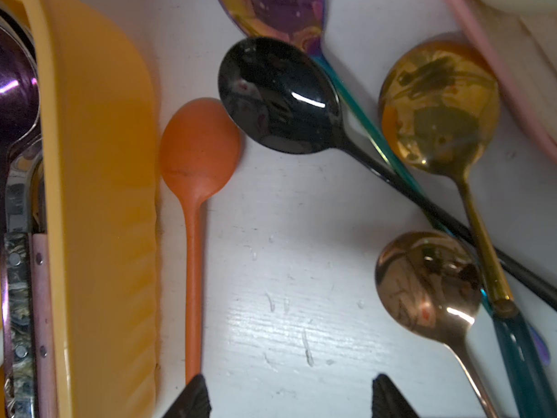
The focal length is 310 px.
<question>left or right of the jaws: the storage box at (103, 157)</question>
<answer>left</answer>
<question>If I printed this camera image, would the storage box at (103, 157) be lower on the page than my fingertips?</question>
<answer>no</answer>
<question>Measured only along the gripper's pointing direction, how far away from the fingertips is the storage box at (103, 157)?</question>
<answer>4.6 cm</answer>
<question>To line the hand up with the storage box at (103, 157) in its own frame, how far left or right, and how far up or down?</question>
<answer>6.7 cm to the left, 5.6 cm up</answer>
